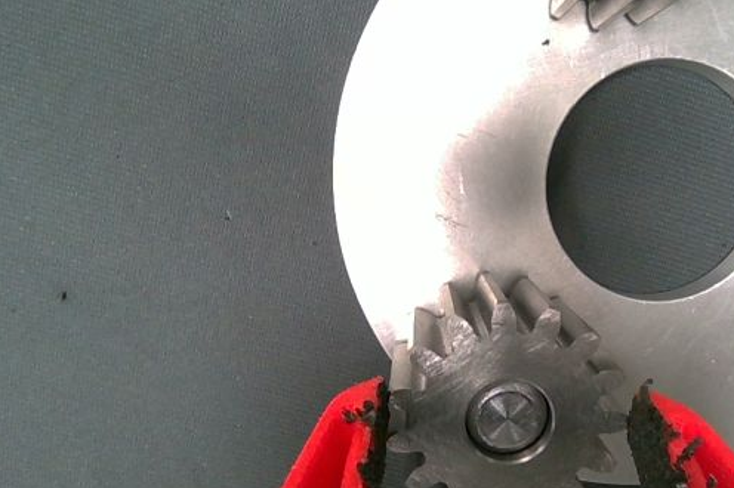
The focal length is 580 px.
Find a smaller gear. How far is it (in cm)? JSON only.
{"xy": [499, 391], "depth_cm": 9.3}
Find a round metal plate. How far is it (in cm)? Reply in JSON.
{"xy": [460, 93], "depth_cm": 11.7}
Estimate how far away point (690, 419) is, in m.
0.083
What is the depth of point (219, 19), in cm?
11.9
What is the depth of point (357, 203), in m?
0.120
